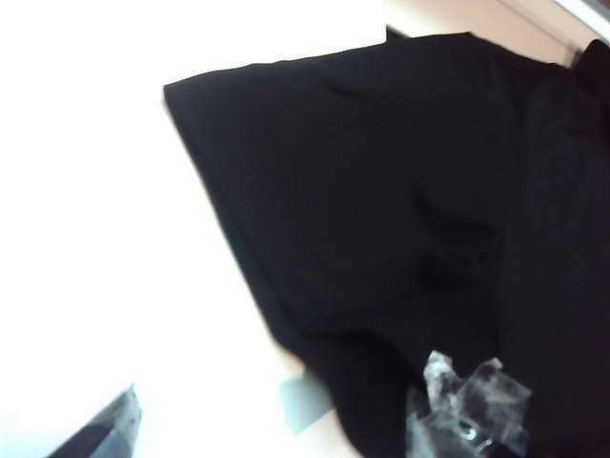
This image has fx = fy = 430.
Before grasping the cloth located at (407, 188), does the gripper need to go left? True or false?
False
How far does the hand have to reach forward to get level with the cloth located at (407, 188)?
About 120 millimeters.
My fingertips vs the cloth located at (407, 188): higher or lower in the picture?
Lower.
